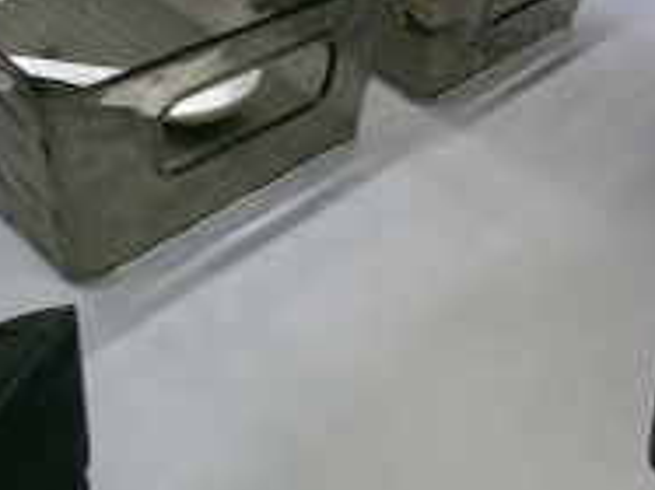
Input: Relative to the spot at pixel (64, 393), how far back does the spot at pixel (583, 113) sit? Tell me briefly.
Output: 11.8 inches more distance.
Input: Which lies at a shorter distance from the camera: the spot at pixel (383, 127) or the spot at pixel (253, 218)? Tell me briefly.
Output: The spot at pixel (253, 218) is in front.
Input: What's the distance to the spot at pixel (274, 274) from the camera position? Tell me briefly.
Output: The spot at pixel (274, 274) sits about 10.8 inches away.
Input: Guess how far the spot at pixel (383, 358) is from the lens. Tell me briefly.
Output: Somewhere near 10.0 inches.
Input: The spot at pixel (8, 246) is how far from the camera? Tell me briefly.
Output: About 10.5 inches.
